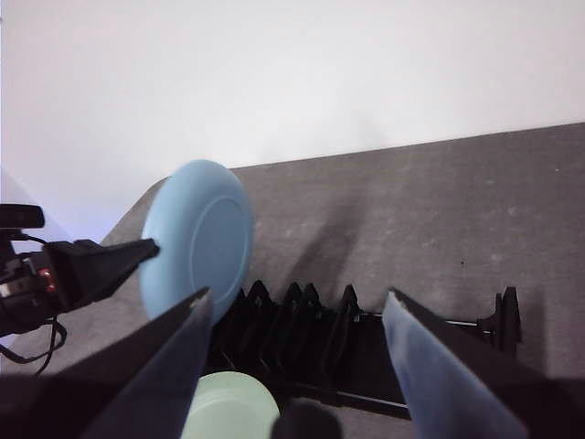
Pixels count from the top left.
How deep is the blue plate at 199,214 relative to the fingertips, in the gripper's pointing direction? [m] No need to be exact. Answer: Approx. 0.28 m.
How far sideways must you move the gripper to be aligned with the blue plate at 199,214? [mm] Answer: Roughly 102 mm left.
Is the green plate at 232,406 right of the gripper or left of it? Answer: Confirmed: left.
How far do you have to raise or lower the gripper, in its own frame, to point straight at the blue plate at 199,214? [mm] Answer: The up/down move of the end effector in its own frame that lines it up with the blue plate at 199,214 is 77 mm down.
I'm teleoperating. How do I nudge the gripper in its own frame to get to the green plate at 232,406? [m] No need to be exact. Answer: Move 0.08 m left, 0.33 m down and 0.28 m forward.
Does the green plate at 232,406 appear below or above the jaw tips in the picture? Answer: The green plate at 232,406 appears below the jaw tips in the picture.
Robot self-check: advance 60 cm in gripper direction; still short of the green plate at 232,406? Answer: no
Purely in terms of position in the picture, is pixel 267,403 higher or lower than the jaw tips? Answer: Pixel 267,403 is lower in the picture.
